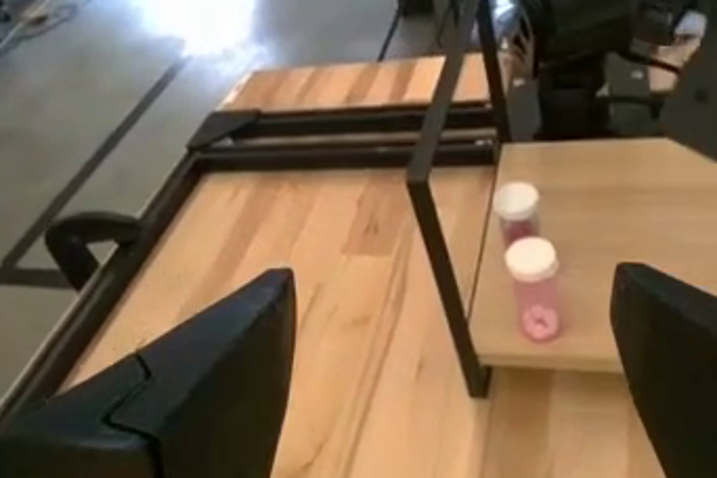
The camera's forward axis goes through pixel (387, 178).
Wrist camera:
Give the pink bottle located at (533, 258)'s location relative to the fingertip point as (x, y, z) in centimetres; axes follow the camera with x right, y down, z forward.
(6.6, 2.3, 24.8)
